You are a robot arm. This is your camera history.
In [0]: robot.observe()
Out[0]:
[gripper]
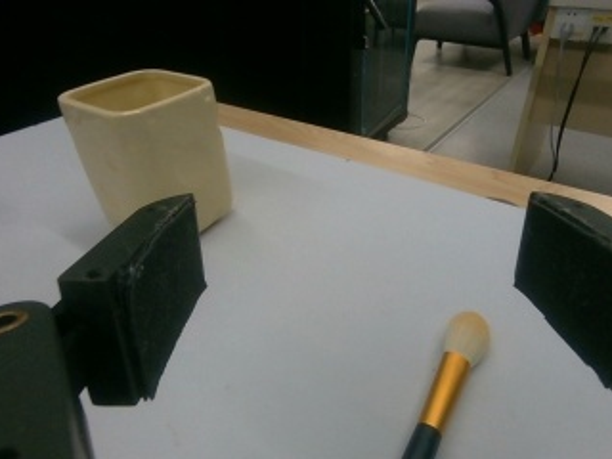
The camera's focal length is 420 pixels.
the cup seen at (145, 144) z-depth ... 27.0cm.
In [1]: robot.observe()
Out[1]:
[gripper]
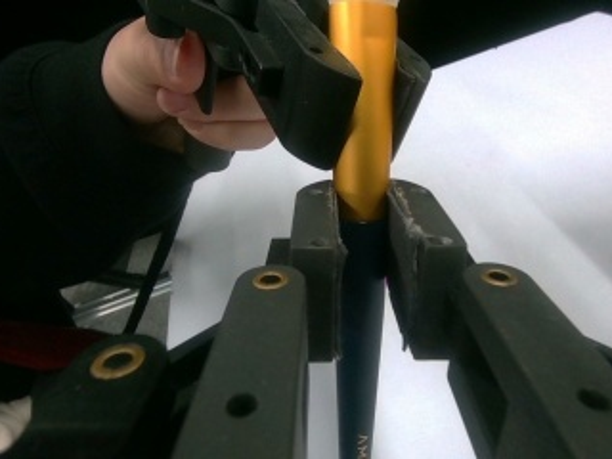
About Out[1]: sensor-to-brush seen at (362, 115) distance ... 8.3cm.
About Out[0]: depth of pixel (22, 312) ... 6.8cm.
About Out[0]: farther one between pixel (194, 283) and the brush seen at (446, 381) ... The brush seen at (446, 381).
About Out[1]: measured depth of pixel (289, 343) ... 5.8cm.
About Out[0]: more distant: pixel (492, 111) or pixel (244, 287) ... Pixel (492, 111).
